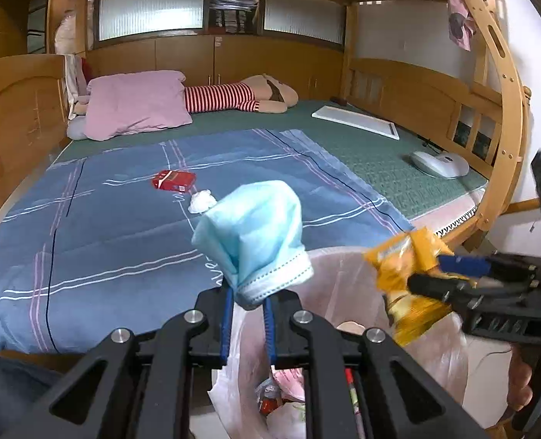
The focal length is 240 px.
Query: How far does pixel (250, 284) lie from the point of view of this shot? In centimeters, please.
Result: The depth is 9.5 cm.
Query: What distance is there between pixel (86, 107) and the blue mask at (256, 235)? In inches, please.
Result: roughly 49.1 in
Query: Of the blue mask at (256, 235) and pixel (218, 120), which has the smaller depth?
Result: The nearer one is the blue mask at (256, 235).
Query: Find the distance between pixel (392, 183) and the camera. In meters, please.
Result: I'd say 0.653 m.
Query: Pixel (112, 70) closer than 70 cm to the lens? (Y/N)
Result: N.
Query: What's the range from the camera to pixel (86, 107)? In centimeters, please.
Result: The depth is 79.7 cm.
